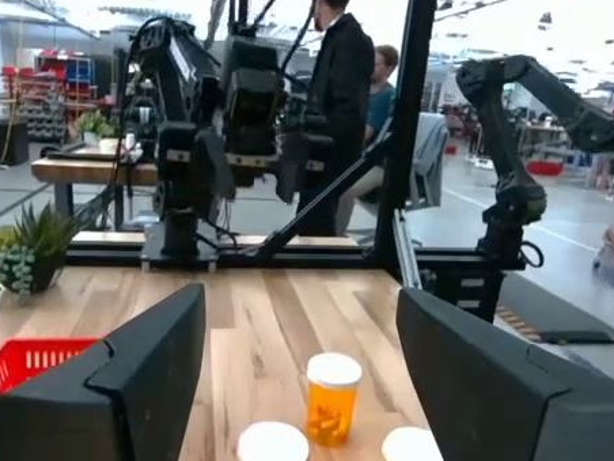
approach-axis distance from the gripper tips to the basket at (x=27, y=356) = 0.234 m.
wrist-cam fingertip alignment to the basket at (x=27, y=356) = Left 0.227 m; down 0.182 m.
